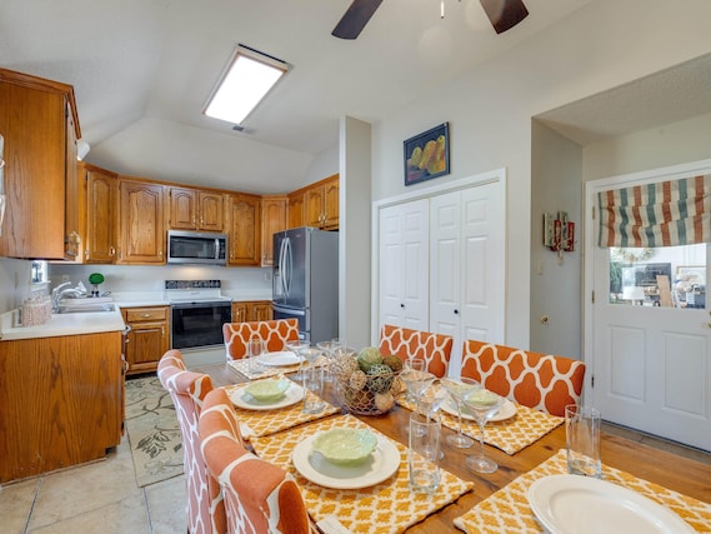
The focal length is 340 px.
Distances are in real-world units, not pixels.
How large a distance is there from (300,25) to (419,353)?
7.14 ft

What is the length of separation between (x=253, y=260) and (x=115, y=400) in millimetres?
2819

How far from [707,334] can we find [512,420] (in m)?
2.21

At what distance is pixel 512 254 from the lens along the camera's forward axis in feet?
7.97

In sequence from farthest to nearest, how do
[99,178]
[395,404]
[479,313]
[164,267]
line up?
[164,267]
[99,178]
[479,313]
[395,404]

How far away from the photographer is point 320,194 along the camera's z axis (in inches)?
164

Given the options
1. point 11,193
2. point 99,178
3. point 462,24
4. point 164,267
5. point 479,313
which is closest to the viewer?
point 11,193

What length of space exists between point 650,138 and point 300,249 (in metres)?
3.15

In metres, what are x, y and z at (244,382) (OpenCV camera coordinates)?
(-0.50, 0.52, 1.55)

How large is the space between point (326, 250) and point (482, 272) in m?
1.75

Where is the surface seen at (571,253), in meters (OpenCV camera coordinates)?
(1.75, -0.11, 2.80)

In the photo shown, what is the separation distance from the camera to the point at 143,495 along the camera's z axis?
186 centimetres

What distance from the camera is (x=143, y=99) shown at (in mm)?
3141

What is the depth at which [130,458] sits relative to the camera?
7.26ft

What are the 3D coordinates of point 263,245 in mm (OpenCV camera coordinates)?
(-1330, -305, 4897)

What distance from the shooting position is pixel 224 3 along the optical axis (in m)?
2.00

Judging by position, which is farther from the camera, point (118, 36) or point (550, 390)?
point (118, 36)

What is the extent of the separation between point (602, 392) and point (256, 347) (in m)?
2.86

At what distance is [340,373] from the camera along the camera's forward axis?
1.25 meters

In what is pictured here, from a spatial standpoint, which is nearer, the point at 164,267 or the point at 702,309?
the point at 702,309

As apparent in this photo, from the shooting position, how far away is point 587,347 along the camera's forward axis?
2.90m

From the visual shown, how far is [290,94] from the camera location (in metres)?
3.09
